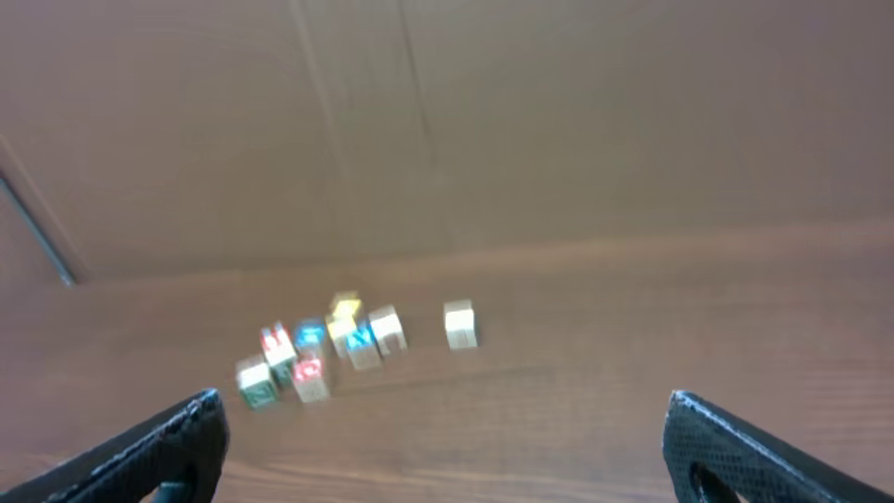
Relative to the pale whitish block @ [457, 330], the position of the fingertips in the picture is lower.
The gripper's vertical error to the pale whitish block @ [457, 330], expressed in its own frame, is 20 cm down.
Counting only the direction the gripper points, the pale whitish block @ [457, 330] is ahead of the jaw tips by 33 cm.
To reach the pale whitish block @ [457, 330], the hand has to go right.
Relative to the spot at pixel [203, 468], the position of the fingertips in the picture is higher.
